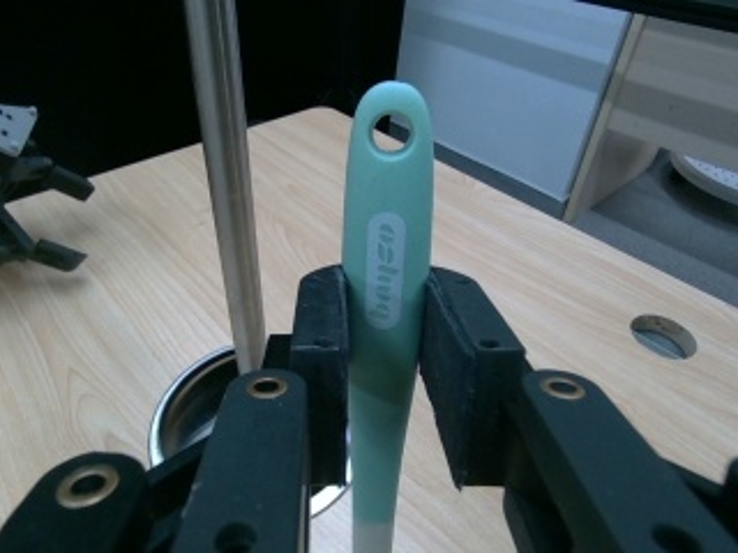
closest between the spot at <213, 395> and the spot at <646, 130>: the spot at <213, 395>
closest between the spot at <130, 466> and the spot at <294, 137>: the spot at <130, 466>
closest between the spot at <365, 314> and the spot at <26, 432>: the spot at <365, 314>
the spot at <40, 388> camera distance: 344 millimeters
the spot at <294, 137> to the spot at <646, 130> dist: 1079 millimeters
